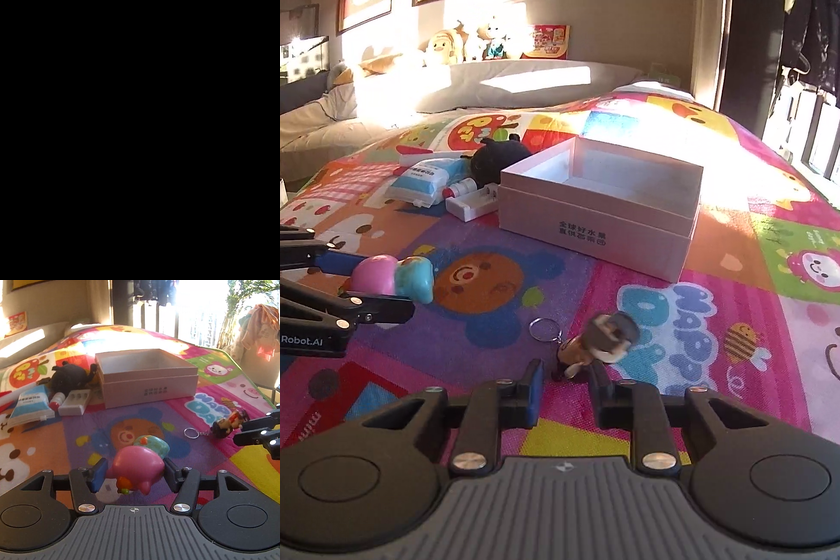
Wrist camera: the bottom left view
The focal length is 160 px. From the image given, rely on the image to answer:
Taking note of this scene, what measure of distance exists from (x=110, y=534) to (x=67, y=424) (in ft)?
0.800

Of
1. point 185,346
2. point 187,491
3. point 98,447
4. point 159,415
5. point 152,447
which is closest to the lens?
point 187,491

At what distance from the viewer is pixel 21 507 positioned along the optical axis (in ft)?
0.154

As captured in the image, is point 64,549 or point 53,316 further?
point 53,316

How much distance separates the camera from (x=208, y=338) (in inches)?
86.09

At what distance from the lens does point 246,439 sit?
153mm

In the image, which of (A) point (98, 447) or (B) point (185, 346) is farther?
(B) point (185, 346)

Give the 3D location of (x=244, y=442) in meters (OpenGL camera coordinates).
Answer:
(0.121, -0.026, -0.156)

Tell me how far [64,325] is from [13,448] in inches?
53.29

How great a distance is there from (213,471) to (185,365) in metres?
0.247

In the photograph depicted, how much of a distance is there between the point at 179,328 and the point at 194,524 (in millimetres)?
3283

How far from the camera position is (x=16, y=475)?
16.2cm

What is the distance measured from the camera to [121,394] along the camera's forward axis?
0.283 meters

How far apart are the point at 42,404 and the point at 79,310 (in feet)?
4.883

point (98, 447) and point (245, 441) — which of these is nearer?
point (245, 441)

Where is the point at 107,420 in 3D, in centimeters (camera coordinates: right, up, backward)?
(-5.4, -0.1, -26.6)

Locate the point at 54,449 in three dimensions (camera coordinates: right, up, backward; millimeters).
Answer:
(-123, -42, -207)

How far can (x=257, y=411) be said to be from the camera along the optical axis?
29.9 centimetres

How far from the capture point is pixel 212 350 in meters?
0.606

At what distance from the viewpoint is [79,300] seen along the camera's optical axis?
116.6 centimetres

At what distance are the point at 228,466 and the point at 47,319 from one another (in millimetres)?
1701

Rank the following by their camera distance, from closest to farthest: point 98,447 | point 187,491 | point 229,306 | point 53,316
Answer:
point 187,491 → point 98,447 → point 53,316 → point 229,306

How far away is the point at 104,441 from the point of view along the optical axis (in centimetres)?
22.5
